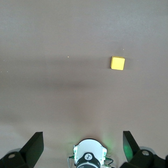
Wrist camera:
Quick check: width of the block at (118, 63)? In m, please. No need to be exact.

0.06

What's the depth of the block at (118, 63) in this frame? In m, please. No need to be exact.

0.57

